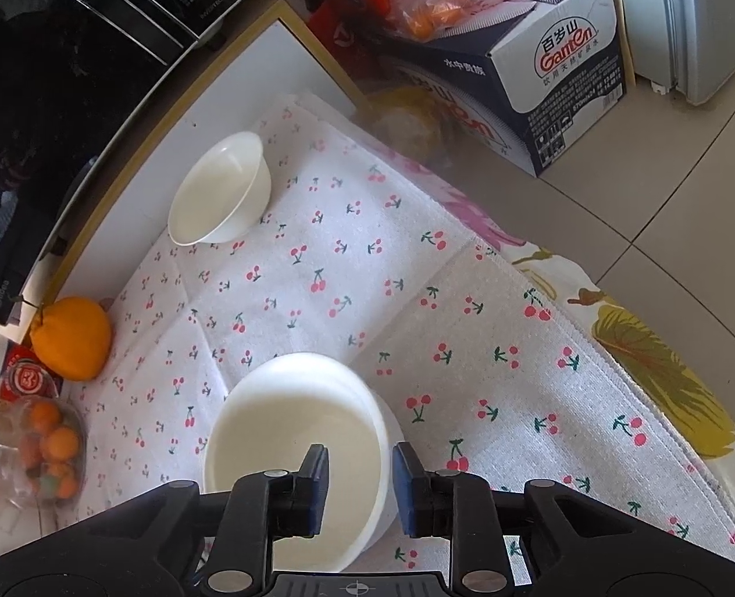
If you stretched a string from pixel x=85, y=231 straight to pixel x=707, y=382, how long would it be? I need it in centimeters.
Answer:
73.9 centimeters
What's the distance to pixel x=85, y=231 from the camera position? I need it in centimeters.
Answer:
41.5 centimeters
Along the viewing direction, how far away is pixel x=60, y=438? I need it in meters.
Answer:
0.365 meters
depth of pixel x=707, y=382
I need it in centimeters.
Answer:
38.9 centimeters
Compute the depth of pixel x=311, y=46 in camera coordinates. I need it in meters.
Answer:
0.431 meters
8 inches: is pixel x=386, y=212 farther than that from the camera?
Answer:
yes
